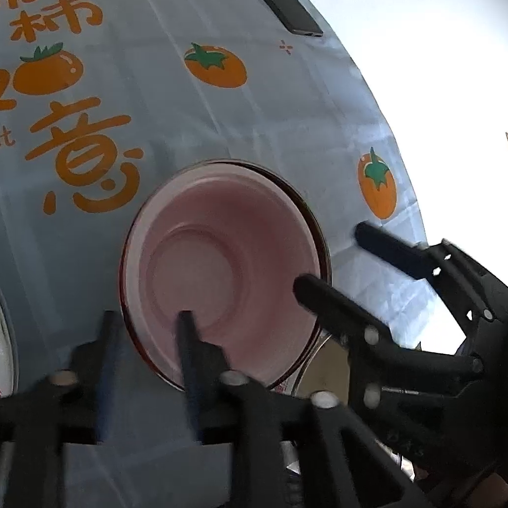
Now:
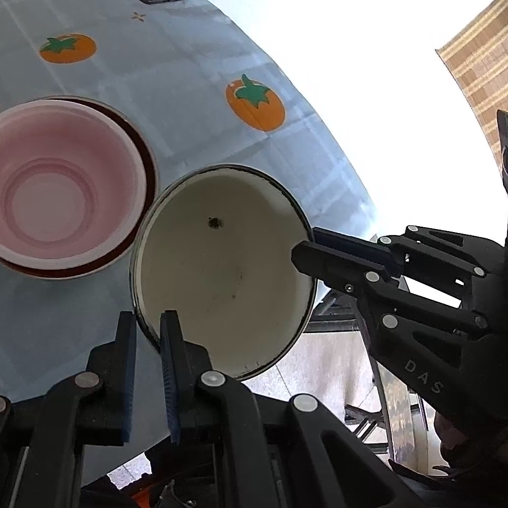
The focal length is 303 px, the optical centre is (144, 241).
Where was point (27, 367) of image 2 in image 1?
[128, 442]
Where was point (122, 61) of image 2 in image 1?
[273, 103]
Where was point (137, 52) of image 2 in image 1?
[286, 95]
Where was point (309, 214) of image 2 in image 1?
[393, 310]
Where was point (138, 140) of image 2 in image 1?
[317, 244]
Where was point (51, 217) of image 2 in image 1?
[195, 298]
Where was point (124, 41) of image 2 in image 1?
[274, 76]
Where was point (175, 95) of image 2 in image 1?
[318, 162]
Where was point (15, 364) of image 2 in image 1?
[116, 438]
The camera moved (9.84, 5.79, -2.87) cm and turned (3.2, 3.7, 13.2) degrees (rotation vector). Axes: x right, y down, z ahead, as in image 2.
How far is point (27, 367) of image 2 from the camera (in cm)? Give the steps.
In image 1: (128, 442)
Lens distortion: too large to triangulate
Depth ≈ 20.0 cm
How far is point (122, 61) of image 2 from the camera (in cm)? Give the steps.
In image 1: (273, 103)
Lens distortion: too large to triangulate
Depth ≈ 29.0 cm
